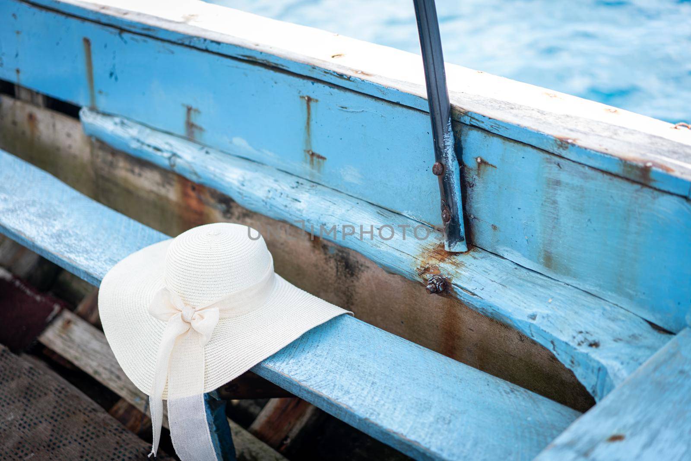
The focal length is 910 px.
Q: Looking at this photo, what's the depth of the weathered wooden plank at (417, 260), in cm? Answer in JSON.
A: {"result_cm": 161}
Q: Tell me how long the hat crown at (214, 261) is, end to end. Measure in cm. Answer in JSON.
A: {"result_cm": 17}
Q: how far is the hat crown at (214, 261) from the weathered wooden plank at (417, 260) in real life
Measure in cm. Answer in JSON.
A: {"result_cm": 37}
